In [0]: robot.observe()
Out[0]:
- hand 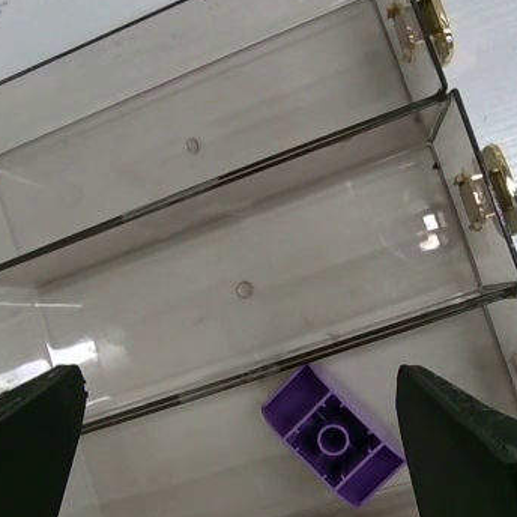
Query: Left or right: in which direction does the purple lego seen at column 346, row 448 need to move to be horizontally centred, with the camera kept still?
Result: left
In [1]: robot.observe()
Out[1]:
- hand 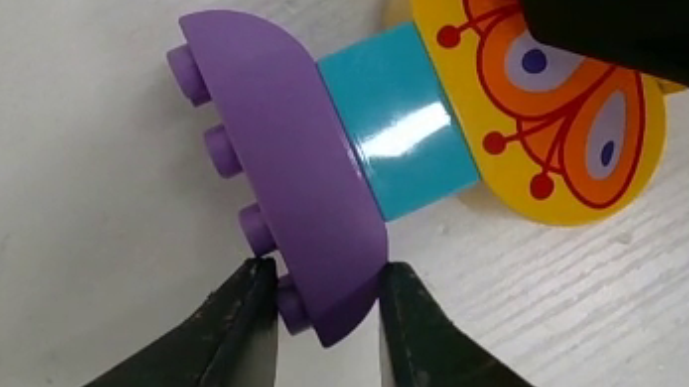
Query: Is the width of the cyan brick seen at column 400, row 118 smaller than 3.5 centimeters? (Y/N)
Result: Y
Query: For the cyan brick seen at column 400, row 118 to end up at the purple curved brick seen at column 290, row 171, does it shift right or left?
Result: left
